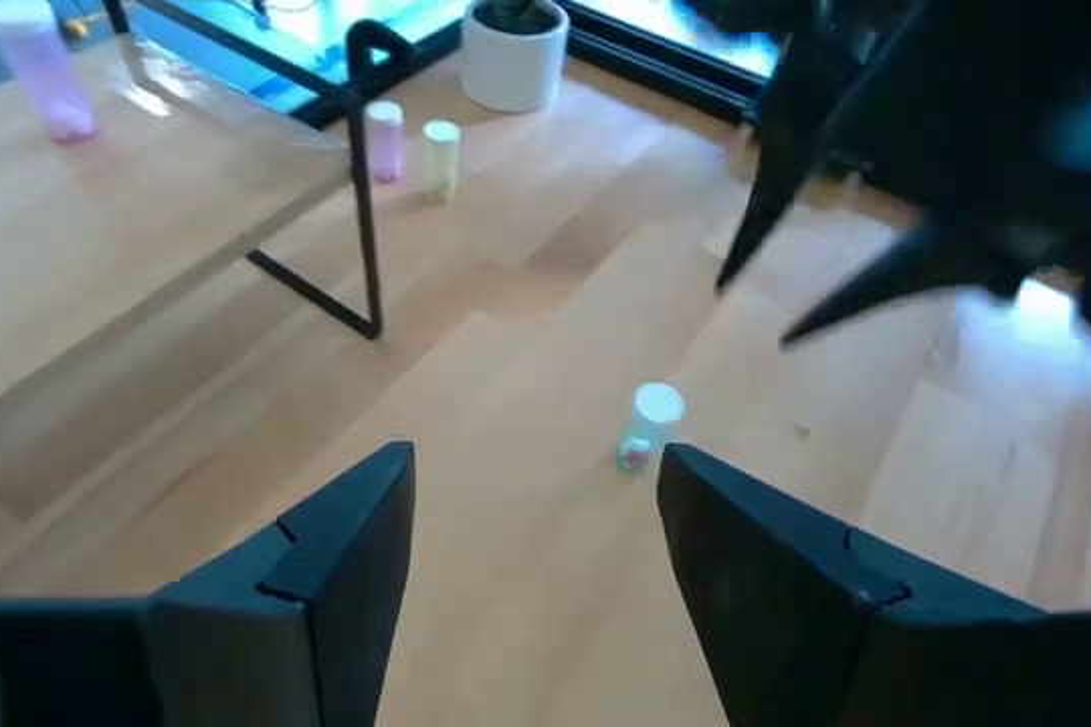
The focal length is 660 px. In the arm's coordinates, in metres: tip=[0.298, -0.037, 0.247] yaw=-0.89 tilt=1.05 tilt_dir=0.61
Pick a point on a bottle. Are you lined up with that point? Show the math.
Bottle: pixel (651, 427)
Where the gripper would land if lowered straight down: below the picture
Offset right in the picture ≈ 0.108 m
Offset up in the picture ≈ 0.151 m
Picture right, in the arm's axes = (cos(yaw), sin(yaw)) = (cos(-0.89), sin(-0.89)) = (0.629, -0.777)
Picture up, in the arm's axes = (-sin(yaw), cos(yaw)) = (0.777, 0.629)
Move = offset right × picture right + offset up × picture up = 0.108 × (0.629, -0.777) + 0.151 × (0.777, 0.629) = (0.185, 0.011) m
Goal = tip + move = (0.298, -0.037) + (0.185, 0.011) = (0.483, -0.026) m
Distance to move = √(0.185² + 0.011²) = 0.185 m
Lined up (within 0.02 m)? 0.185 ≥ 0.02, so no
